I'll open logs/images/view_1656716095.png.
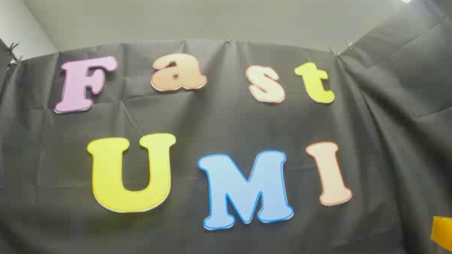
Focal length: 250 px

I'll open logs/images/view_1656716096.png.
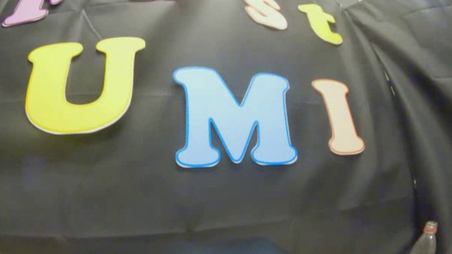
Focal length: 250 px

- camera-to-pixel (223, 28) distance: 31.1 inches
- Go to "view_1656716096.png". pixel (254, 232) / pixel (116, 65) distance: 25.7 inches
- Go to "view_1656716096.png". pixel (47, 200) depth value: 17.5 inches
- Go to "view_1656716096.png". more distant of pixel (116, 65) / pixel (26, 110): pixel (116, 65)
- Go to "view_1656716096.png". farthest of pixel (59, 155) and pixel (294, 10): pixel (294, 10)
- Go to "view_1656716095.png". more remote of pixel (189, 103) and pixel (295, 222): pixel (189, 103)
